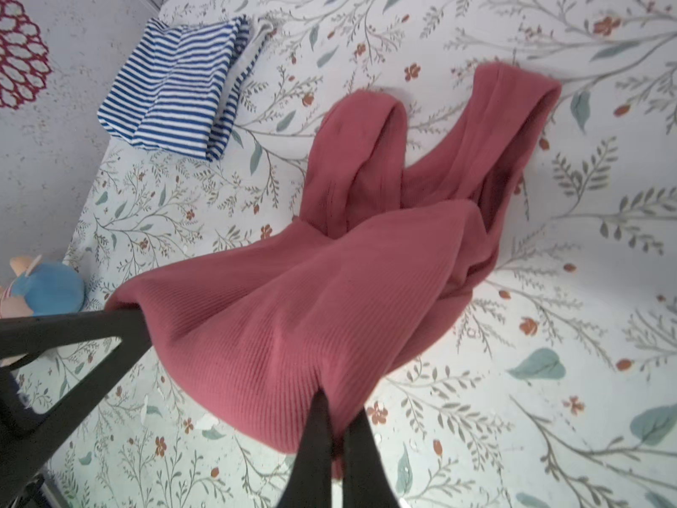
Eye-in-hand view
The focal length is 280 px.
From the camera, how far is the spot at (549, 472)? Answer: 18.6 cm
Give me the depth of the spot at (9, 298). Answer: 36.3 cm
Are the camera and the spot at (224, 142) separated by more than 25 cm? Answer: yes
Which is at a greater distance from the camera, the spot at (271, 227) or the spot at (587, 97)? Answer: the spot at (271, 227)
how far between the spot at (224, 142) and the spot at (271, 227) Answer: 14.2 cm
